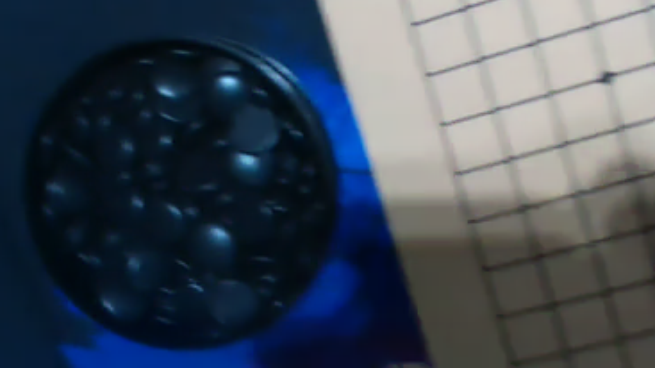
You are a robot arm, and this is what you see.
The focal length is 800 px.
<question>Check whether the width of the round black bowl is under 12 inches. Return a boolean.</question>
<answer>true</answer>
